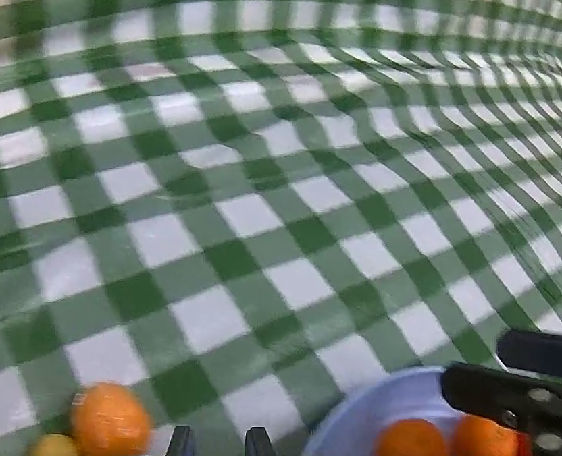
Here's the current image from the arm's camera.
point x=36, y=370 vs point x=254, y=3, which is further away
point x=254, y=3
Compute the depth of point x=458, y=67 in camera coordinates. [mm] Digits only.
602
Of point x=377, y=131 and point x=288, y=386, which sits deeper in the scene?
point x=377, y=131
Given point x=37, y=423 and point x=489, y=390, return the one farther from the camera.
point x=37, y=423
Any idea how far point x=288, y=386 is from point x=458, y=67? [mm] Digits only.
511
